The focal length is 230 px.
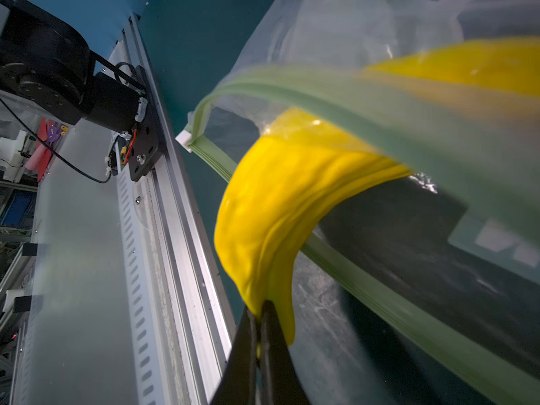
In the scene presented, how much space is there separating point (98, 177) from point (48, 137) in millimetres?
506

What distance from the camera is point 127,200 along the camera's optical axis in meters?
0.298

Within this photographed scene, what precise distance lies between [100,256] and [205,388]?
0.820 feet

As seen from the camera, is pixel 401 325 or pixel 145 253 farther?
pixel 145 253

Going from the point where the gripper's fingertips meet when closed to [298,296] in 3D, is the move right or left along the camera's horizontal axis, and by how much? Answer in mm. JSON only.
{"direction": "right", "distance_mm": 25}

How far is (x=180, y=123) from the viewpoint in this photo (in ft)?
0.873

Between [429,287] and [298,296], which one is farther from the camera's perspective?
[298,296]

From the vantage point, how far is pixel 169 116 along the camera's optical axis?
284 mm

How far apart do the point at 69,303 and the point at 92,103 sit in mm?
295

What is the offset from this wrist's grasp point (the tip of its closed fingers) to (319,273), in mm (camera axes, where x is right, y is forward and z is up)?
(37, 47, 7)

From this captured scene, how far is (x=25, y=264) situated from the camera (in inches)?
20.04

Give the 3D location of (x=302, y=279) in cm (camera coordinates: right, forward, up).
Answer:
(2.0, 14.9, -4.6)

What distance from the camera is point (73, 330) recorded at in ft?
1.035

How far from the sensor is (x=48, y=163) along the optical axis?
0.638 metres

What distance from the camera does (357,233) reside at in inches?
5.32

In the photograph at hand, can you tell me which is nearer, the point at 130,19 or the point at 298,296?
the point at 298,296

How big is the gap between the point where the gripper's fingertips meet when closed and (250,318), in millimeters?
16

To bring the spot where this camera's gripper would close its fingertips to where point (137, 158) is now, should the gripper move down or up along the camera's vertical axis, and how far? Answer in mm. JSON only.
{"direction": "up", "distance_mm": 99}

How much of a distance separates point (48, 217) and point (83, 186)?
209mm

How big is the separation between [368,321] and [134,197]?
29.0cm

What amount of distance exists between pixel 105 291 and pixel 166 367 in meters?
0.156

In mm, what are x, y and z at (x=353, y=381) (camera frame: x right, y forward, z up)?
(42, 125, -86)

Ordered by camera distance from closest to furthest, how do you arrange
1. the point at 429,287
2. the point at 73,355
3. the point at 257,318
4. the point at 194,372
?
the point at 257,318, the point at 429,287, the point at 194,372, the point at 73,355

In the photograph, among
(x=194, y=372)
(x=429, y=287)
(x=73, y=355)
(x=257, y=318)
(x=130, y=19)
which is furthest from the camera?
(x=130, y=19)

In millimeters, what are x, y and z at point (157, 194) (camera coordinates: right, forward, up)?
(-135, 262, 9)

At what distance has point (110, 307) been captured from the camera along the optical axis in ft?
0.885

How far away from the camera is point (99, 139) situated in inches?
16.34
